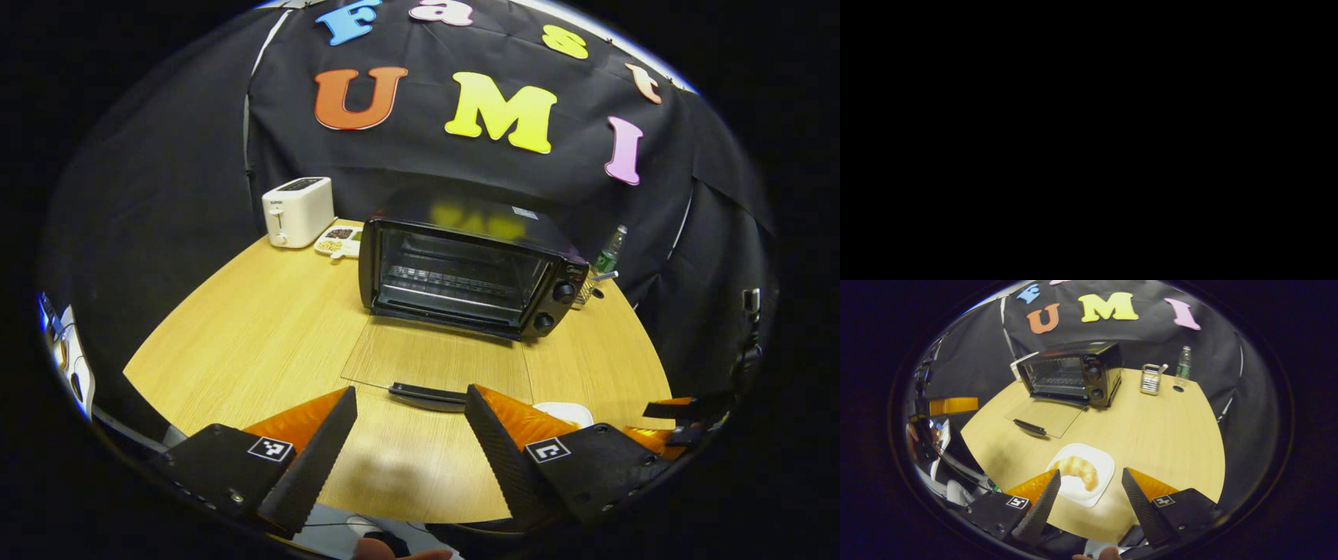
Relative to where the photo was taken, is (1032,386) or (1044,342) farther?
(1044,342)

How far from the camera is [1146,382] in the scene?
42.4 cm

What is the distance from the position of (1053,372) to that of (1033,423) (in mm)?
309

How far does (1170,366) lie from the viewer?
556 mm

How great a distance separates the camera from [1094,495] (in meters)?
0.215

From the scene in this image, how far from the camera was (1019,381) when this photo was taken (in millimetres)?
723

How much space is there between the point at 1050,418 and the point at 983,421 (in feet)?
1.437

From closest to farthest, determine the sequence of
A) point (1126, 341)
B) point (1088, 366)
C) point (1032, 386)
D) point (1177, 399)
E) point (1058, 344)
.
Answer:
point (1088, 366) < point (1177, 399) < point (1032, 386) < point (1126, 341) < point (1058, 344)

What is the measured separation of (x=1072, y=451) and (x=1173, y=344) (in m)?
0.807

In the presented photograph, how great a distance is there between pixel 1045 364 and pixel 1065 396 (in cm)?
22.5

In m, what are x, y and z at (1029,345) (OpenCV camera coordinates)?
(-0.493, -0.722, 0.732)

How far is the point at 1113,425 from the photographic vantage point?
0.352 m

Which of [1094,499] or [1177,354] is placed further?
[1177,354]

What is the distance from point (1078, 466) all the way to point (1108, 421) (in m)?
0.178

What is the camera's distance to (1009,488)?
238mm

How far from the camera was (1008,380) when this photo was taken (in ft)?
2.838

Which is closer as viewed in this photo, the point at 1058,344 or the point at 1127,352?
the point at 1127,352

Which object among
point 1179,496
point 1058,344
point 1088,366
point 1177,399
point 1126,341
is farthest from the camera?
point 1058,344

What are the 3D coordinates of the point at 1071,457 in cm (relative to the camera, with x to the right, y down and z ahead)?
(-4.1, 8.6, 26.2)

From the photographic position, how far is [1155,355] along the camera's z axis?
556 mm

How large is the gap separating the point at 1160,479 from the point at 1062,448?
256mm

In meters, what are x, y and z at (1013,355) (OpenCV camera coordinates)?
(-0.623, -0.628, 0.731)

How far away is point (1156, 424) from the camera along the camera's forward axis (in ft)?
1.075
